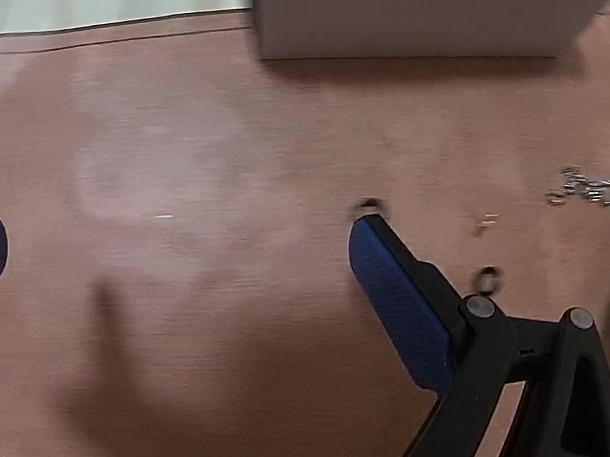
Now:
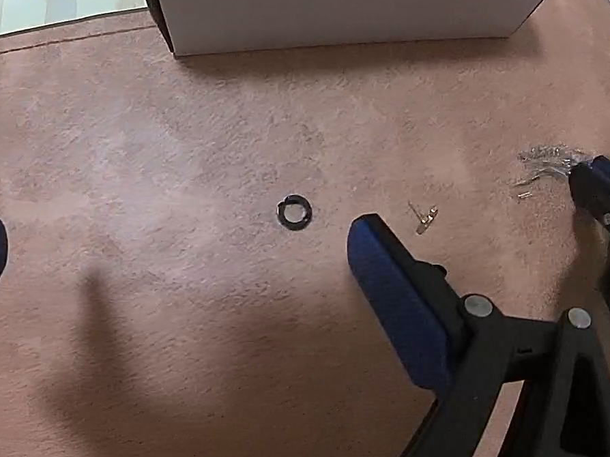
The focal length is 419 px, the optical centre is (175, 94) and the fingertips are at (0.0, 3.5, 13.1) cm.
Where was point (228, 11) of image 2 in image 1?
[320, 18]
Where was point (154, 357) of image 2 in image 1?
[204, 358]
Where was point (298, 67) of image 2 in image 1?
[373, 76]
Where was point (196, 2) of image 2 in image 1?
[297, 7]
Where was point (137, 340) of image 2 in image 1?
[189, 340]
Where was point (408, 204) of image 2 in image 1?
[469, 209]
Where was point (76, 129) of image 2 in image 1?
[158, 126]
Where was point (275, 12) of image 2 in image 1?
[362, 23]
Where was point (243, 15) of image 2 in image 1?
[334, 23]
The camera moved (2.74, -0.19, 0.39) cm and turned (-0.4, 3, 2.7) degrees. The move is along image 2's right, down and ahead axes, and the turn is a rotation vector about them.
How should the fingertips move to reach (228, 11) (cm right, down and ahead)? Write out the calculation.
Same point in image 1: (320, 18)
Lens distortion: too large to triangulate
Depth by eye ~ 15.6 cm
Right of the camera = (x - centre x) * depth / focal length = (228 - 175) * 15.6 / 419 = 2.0 cm
Down from the camera = (y - centre y) * depth / focal length = (11 - 94) * 15.6 / 419 = -3.1 cm
Offset = (right, down, depth) - fingertips = (2.0, -3.1, 15.6) - (0.0, 3.5, 13.1) = (2.0, -6.6, 2.5) cm
Is that point where the fingertips would close? no
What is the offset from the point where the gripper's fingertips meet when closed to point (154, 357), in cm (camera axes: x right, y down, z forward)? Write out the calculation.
Same point in image 1: (204, 358)
Lens distortion: too large to triangulate
Depth by eye ~ 13.8 cm
Right of the camera ~ -0.8 cm
Down from the camera ~ 10.1 cm
Offset = (right, down, depth) - fingertips = (-0.8, 10.1, 13.8) - (0.0, 3.5, 13.1) = (-0.8, 6.6, 0.7) cm
Is that point where the fingertips would close? no
